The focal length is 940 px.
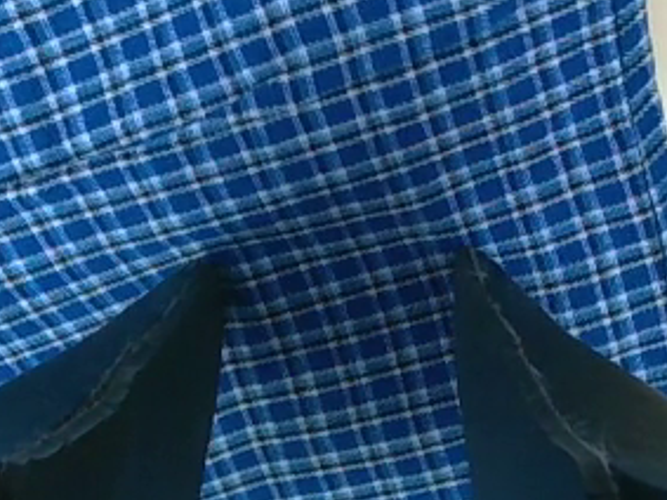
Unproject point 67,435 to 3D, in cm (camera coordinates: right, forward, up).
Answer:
(-2.3, 8.2, -1.6)

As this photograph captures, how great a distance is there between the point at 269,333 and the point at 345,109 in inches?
1.61

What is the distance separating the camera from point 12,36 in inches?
5.57

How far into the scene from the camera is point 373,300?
0.155 metres

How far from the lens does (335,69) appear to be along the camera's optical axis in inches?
5.51

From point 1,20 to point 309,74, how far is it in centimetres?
4.8

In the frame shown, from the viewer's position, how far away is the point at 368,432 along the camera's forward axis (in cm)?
16.4

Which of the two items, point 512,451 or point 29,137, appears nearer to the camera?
point 512,451

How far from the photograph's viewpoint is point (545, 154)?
14.5cm

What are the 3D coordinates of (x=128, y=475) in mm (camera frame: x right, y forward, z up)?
(-18, 84, -19)

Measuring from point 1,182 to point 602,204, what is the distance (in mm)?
96

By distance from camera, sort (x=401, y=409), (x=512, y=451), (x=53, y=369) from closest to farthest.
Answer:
(x=512, y=451) < (x=53, y=369) < (x=401, y=409)

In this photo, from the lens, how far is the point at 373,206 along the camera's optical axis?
0.149 m

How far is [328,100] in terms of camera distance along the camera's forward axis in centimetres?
14.2

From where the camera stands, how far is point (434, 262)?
0.153m

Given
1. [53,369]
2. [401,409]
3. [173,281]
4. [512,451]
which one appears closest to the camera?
[512,451]

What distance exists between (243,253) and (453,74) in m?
0.045

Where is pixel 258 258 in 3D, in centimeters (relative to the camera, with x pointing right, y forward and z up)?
(-1.2, 15.4, -0.1)

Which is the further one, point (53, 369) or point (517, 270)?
point (517, 270)

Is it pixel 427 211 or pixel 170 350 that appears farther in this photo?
pixel 427 211

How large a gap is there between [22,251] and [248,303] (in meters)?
0.038

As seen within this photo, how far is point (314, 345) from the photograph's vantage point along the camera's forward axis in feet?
0.521

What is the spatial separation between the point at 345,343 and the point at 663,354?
0.053 m
